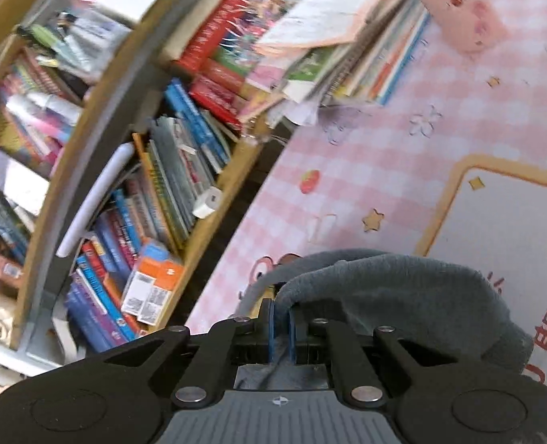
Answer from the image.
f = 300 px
The camera is separated from point x=152, y=106 by 20.7 in.
Point x=394, y=71 appears at a camera distance of 13.1 in.
From where the picture was taken, point x=86, y=67 is about 13.4 in away.
The depth of point x=291, y=148 is 19.1 in.
Between point x=512, y=192 and point x=282, y=436, the lens is nearest to point x=282, y=436.
